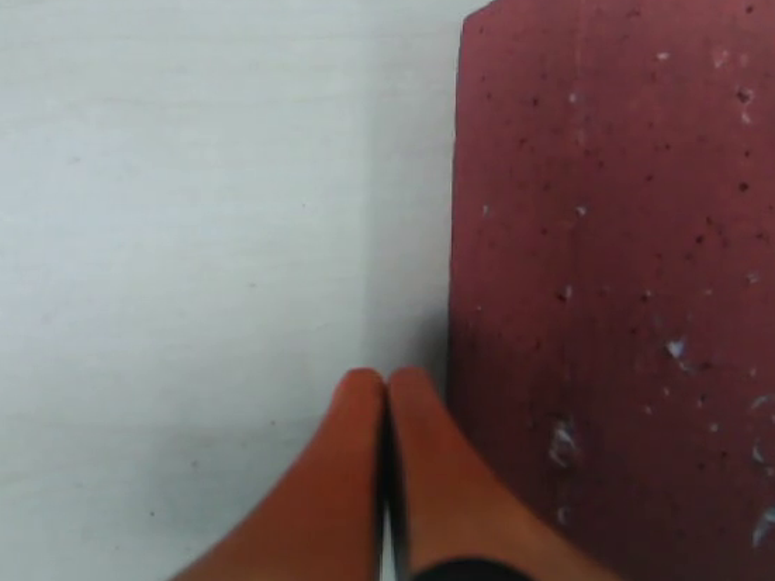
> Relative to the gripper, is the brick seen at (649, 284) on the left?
nope
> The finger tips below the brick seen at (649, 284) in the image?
yep
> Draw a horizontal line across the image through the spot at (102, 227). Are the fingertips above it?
nope
